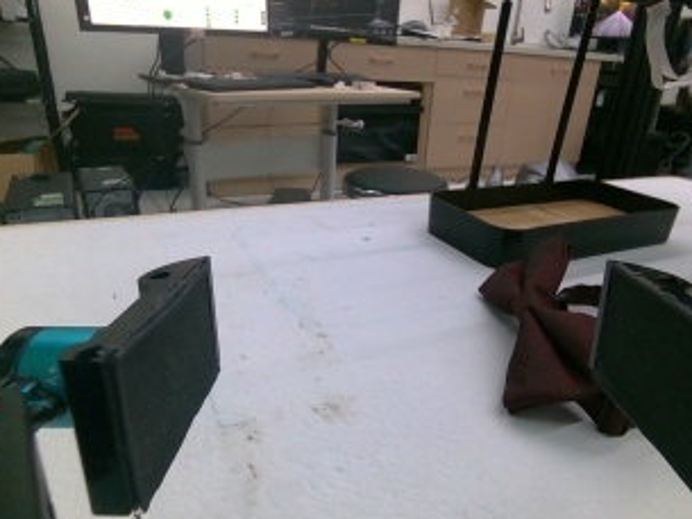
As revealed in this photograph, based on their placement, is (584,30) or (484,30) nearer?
(584,30)

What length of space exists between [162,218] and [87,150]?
93.79 inches

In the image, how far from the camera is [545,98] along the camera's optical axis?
3.072 meters

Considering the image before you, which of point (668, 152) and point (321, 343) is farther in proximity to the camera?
point (668, 152)

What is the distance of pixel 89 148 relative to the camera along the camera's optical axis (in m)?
2.437

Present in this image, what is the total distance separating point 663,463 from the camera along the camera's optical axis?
18.0 centimetres

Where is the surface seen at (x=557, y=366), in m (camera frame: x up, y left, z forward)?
(-0.043, -0.085, 0.197)

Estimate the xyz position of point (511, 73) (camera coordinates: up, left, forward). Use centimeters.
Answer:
(111.1, -98.9, 291.8)

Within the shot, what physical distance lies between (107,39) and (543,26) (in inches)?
99.32

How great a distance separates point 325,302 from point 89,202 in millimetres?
1483

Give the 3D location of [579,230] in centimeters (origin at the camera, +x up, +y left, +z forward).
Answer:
(2.1, -16.7, 34.7)

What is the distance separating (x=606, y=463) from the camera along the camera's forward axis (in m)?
0.177

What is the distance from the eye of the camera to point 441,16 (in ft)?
9.362

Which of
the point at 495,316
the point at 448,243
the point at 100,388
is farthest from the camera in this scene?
the point at 448,243

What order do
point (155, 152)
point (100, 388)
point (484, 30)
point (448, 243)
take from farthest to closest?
1. point (484, 30)
2. point (155, 152)
3. point (448, 243)
4. point (100, 388)

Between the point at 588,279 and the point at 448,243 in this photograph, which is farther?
the point at 448,243

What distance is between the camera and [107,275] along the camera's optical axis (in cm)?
30.2

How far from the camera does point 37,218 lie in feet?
4.202

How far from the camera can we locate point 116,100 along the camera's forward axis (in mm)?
2378

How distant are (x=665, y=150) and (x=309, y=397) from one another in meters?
3.771

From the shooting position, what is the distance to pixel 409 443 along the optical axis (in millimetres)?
184

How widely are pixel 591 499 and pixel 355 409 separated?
9.0 cm

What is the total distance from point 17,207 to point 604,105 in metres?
3.431
